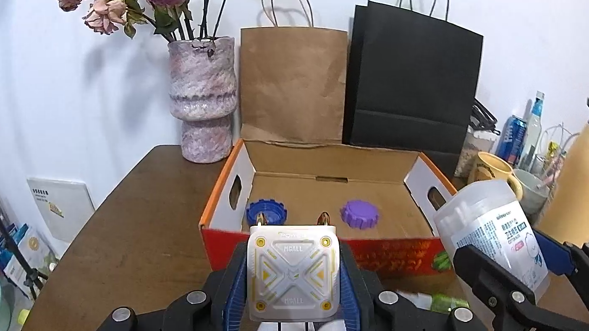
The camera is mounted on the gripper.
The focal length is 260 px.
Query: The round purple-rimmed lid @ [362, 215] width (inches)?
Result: It measures about 2.2 in.
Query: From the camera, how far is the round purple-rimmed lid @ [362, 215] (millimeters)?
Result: 350 mm or so.
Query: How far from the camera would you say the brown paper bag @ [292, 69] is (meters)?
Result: 0.444 m or so.
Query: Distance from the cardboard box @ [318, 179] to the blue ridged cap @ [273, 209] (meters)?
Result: Roughly 0.141 m.
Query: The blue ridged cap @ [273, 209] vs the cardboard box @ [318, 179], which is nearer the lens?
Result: The blue ridged cap is in front.
